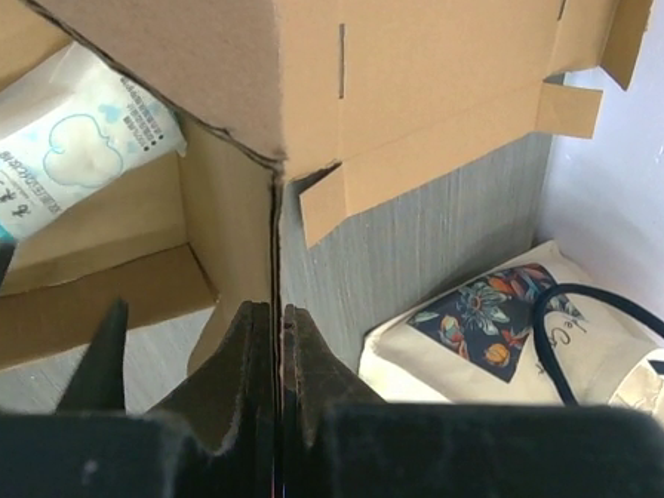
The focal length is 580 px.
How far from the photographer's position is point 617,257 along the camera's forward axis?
0.74 m

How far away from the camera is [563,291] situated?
666 millimetres

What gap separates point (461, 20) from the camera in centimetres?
49.5

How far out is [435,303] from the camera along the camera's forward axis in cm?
72.0

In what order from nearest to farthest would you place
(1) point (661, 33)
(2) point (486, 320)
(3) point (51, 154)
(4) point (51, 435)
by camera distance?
(4) point (51, 435), (3) point (51, 154), (1) point (661, 33), (2) point (486, 320)

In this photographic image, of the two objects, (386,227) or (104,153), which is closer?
(104,153)

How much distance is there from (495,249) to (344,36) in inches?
16.43

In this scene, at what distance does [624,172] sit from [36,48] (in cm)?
60.5

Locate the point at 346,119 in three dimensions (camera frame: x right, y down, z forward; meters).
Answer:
(0.011, -0.107, 0.482)

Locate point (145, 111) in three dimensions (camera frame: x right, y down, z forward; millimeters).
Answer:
(-102, -75, 312)

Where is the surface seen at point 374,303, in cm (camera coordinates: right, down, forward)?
(4.7, 6.2, 67.0)

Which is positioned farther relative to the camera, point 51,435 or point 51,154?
point 51,154

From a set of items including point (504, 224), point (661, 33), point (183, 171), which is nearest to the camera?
point (183, 171)

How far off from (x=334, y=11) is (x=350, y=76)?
0.06m

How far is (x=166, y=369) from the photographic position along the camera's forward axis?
0.53 m

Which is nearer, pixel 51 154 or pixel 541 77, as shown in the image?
pixel 51 154

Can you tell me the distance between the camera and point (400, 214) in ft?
1.97

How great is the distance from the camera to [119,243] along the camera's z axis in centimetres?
40.9

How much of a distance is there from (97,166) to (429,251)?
0.43m

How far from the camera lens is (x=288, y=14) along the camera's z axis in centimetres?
39.5

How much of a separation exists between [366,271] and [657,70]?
13.42 inches

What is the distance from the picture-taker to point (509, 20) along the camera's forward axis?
529 mm

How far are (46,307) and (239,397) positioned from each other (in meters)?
0.34
